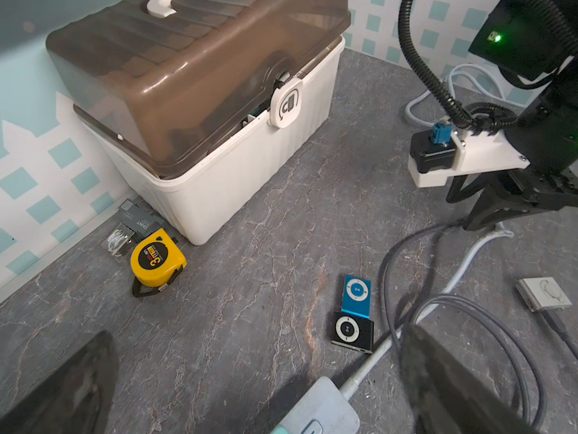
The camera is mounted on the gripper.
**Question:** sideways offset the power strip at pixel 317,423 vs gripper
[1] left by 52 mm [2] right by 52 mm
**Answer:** 2

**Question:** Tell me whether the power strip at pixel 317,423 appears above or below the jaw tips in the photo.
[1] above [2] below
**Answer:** 2

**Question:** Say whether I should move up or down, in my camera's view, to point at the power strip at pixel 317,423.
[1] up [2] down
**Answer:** 2

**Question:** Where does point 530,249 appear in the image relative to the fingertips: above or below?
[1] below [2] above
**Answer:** 2

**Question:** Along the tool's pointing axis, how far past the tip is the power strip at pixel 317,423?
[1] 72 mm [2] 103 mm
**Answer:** 1

